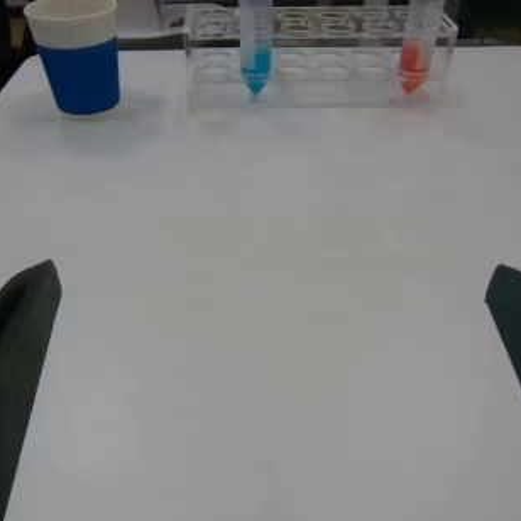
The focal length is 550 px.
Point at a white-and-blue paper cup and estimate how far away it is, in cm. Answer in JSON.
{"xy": [73, 24], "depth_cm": 43.7}
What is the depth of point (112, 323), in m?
0.315
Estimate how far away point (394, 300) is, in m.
0.326
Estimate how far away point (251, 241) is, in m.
0.369
